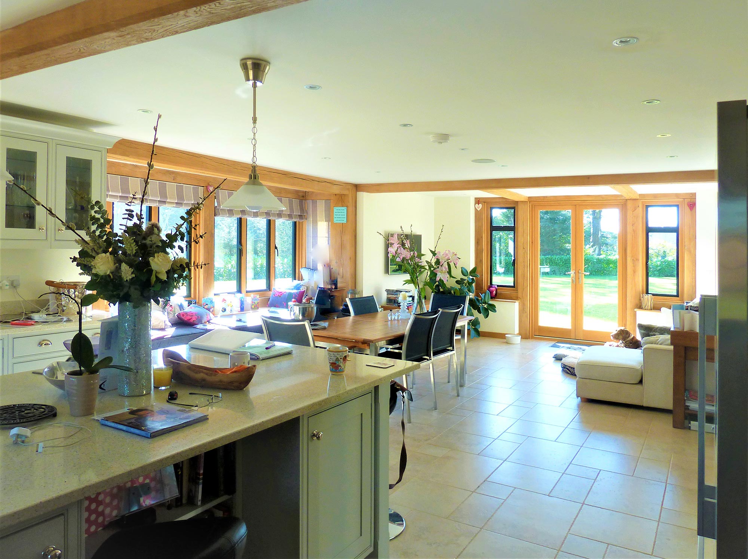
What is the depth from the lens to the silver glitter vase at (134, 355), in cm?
187.1
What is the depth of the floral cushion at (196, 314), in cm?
557.0
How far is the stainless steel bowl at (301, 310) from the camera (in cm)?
369.5
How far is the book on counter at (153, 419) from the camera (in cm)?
158.3
